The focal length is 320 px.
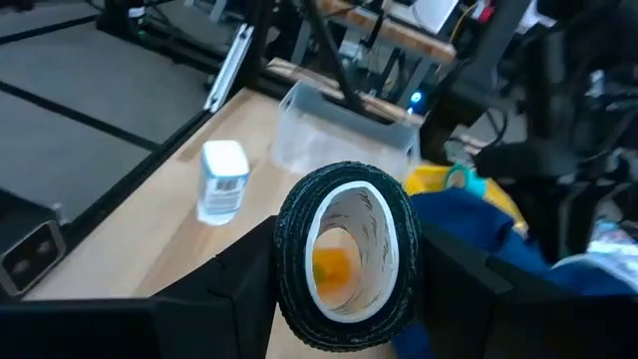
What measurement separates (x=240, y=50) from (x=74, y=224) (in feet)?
1.156

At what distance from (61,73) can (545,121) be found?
2217 mm

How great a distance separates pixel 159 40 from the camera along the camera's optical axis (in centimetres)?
58.4

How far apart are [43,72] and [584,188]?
89.24 inches

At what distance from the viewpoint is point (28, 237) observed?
8.87 inches

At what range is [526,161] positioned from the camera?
239 millimetres

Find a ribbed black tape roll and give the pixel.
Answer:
[347,252]

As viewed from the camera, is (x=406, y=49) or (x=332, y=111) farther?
(x=406, y=49)

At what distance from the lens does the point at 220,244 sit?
12.98 inches

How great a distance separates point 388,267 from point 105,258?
0.946 feet

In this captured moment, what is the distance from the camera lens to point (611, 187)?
267 mm

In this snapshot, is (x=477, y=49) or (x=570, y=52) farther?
(x=477, y=49)

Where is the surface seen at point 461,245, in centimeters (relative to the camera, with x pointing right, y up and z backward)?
(3.5, -1.7, -7.9)

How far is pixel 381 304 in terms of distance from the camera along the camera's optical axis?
3.11 inches

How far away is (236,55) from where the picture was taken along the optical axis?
0.520 meters

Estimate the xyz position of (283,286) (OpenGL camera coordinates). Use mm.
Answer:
(-8, -27, -79)

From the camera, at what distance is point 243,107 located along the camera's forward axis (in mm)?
539

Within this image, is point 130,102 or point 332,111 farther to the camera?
point 130,102
